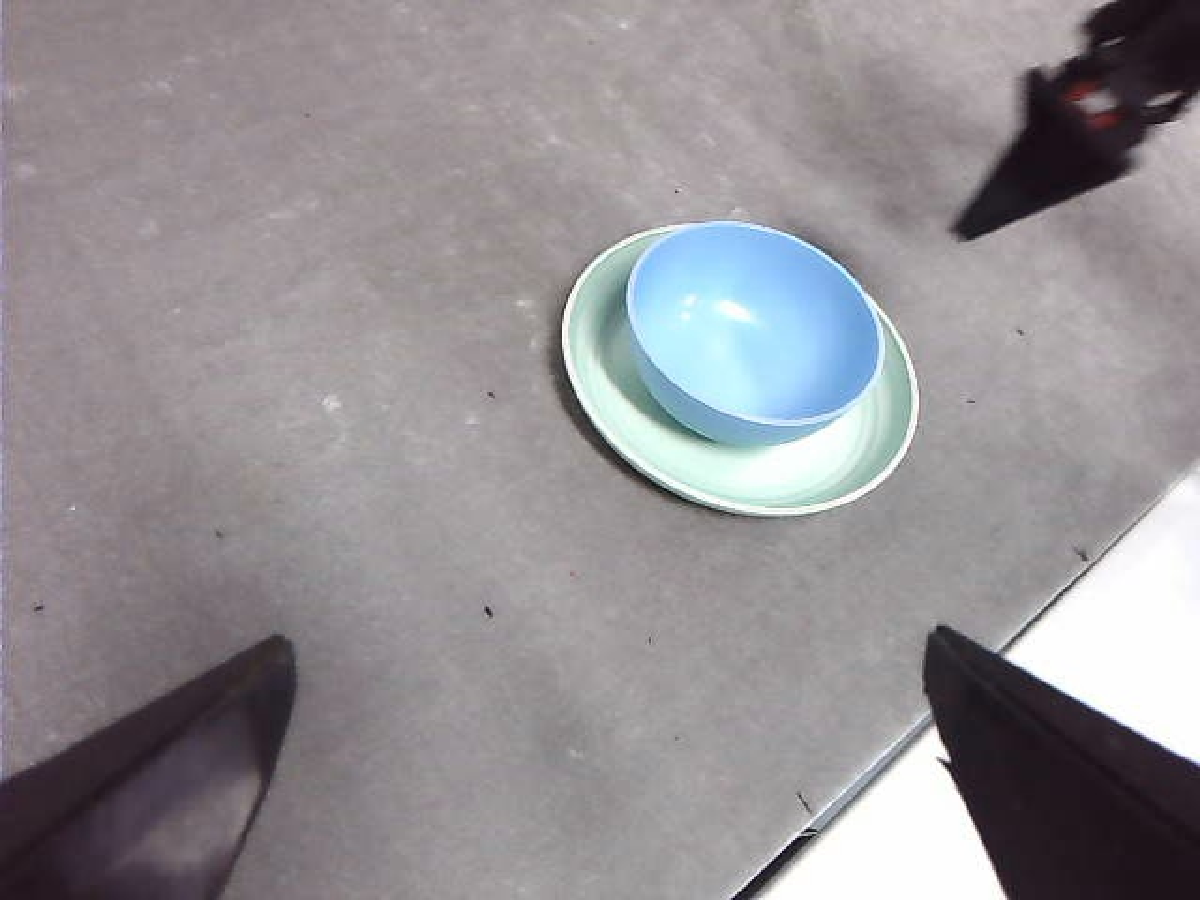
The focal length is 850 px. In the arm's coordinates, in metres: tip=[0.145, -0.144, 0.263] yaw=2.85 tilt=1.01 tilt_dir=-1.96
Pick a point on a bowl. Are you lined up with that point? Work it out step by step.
Bowl: at (752, 329)
Where the gripper would land if lowered vertically: below the picture
Offset right in the picture ≈ 0.115 m
Offset up in the picture ≈ 0.304 m
Picture right, in the arm's axes = (cos(yaw), sin(yaw)) = (cos(2.85), sin(2.85)) = (-0.958, 0.287)
Picture up, in the arm's axes = (-sin(yaw), cos(yaw)) = (-0.287, -0.958)
Move = offset right × picture right + offset up × picture up = 0.115 × (-0.958, 0.287) + 0.304 × (-0.287, -0.958) = (-0.197, -0.258) m
Goal = tip + move = (0.145, -0.144) + (-0.197, -0.258) = (-0.052, -0.402) m
Length of the move = √((-0.197)² + (-0.258)²) = 0.325 m
Lined up (within 0.02 m)? 0.325 ≥ 0.02, so no
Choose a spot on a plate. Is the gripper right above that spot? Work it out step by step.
Plate: at (824, 471)
Where the gripper would land if lowered vertically: below the picture
Offset right in the picture ≈ 0.149 m
Offset up in the picture ≈ 0.214 m
Picture right, in the arm's axes = (cos(yaw), sin(yaw)) = (cos(2.85), sin(2.85)) = (-0.958, 0.287)
Picture up, in the arm's axes = (-sin(yaw), cos(yaw)) = (-0.287, -0.958)
Move = offset right × picture right + offset up × picture up = 0.149 × (-0.958, 0.287) + 0.214 × (-0.287, -0.958) = (-0.204, -0.162) m
Goal = tip + move = (0.145, -0.144) + (-0.204, -0.162) = (-0.059, -0.306) m
Length of the move = √((-0.204)² + (-0.162)²) = 0.260 m
Lined up (within 0.02 m)? 0.260 ≥ 0.02, so no
